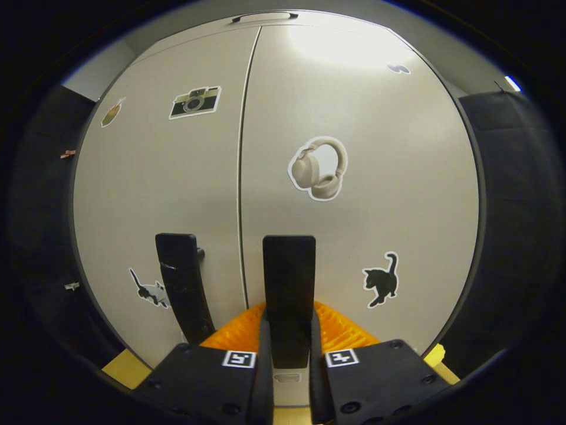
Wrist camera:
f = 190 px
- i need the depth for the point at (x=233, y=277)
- approx. 142 mm
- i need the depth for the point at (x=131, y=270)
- approx. 143 mm
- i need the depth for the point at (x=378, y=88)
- approx. 136 mm
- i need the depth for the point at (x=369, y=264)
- approx. 140 mm
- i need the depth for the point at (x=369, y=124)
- approx. 138 mm
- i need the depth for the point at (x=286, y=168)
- approx. 140 mm
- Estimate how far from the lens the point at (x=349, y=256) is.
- approx. 141 mm
